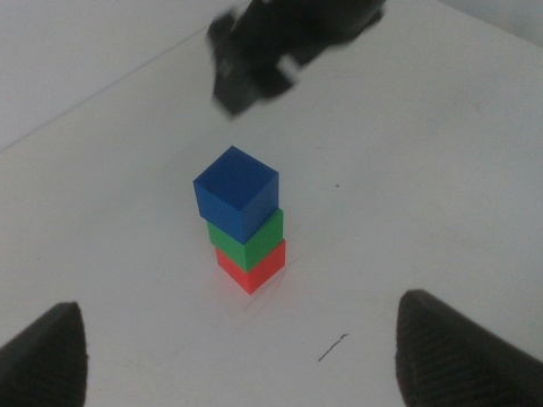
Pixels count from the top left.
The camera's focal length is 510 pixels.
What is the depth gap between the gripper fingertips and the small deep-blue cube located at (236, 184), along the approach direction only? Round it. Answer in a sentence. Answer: In the gripper's forward direction, the gap from the tips to the small deep-blue cube located at (236, 184) measures 30 cm.
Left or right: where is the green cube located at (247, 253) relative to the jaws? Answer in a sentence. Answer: To bring the tool in line with the green cube located at (247, 253), nudge it right.
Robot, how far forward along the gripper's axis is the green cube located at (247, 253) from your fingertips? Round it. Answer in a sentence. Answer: Along the gripper's pointing direction, the green cube located at (247, 253) lies ahead of the fingertips by 31 cm.
